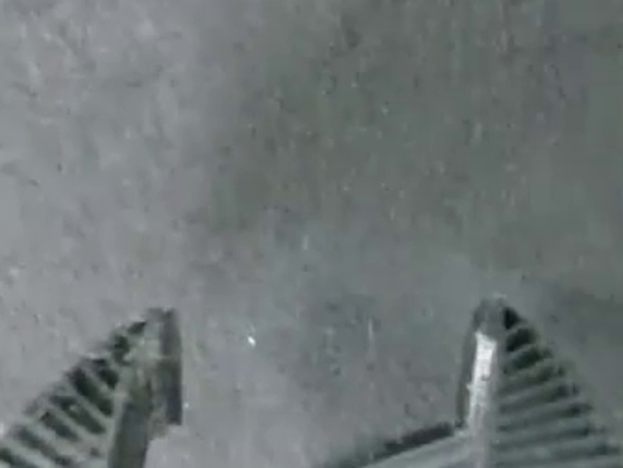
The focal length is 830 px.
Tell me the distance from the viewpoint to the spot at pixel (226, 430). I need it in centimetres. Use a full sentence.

The z-distance from the camera to the spot at pixel (226, 430) is 13.7cm.

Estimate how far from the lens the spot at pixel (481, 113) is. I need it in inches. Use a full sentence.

Measured from the camera, the spot at pixel (481, 113) is 5.0in away.

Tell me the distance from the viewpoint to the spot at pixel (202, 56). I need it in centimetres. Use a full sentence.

The estimated depth of the spot at pixel (202, 56) from the camera is 13.0cm.

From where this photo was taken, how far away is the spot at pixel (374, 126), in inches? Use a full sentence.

In camera coordinates, the spot at pixel (374, 126) has a depth of 5.1in.

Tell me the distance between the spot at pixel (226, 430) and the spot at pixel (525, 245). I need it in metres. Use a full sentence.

In the real scene, the spot at pixel (226, 430) and the spot at pixel (525, 245) are separated by 0.057m, point to point.

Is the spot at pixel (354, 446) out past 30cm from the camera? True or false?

false

